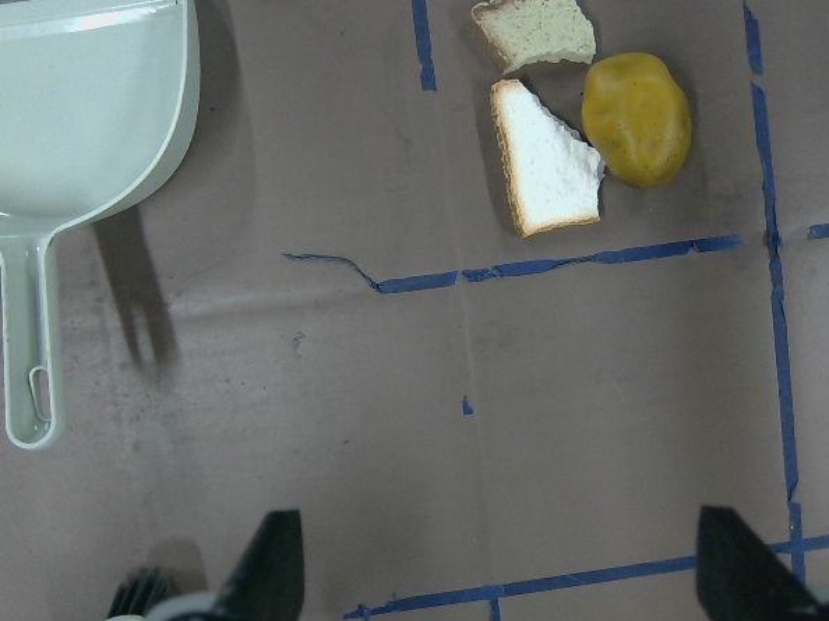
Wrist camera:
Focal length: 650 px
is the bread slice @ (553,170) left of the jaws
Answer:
No
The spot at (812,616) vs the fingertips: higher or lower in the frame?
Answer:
The spot at (812,616) is lower in the frame.
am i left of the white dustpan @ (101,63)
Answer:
No
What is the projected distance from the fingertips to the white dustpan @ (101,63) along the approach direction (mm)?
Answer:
The approach depth from the fingertips to the white dustpan @ (101,63) is about 308 mm.
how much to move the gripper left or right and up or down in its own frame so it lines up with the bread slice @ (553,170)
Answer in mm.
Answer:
Aligning the claw with the bread slice @ (553,170) in the tool frame takes 60 mm right and 108 mm up.
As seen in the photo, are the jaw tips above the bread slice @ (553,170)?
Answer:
No.
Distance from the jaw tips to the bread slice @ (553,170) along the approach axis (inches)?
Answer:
Along where the gripper points, the separation between its tips and the bread slice @ (553,170) is 12.1 in.
